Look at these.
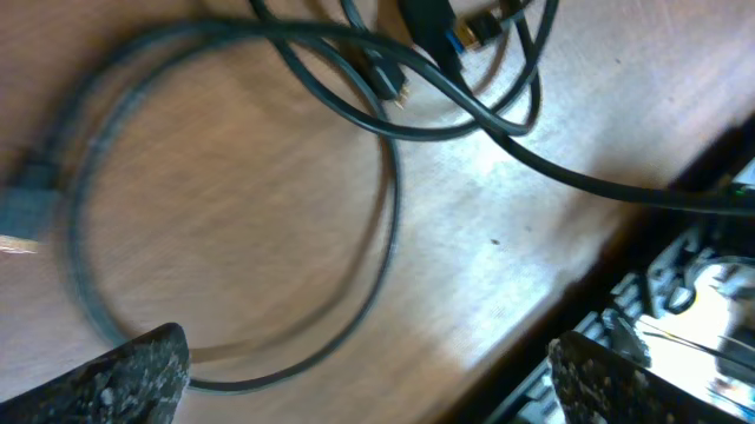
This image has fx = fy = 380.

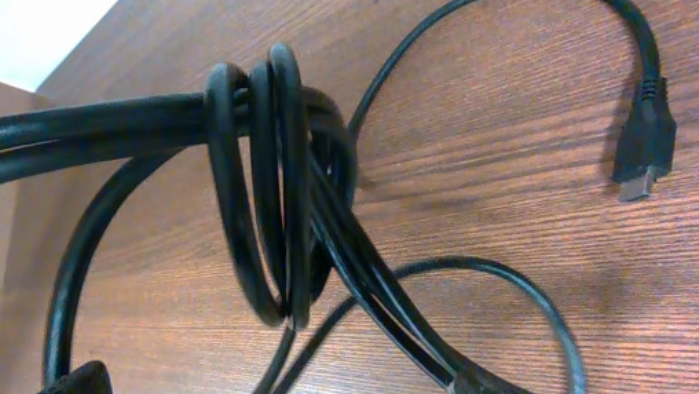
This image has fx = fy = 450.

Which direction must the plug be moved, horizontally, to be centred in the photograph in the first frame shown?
right
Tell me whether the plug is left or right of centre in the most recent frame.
right
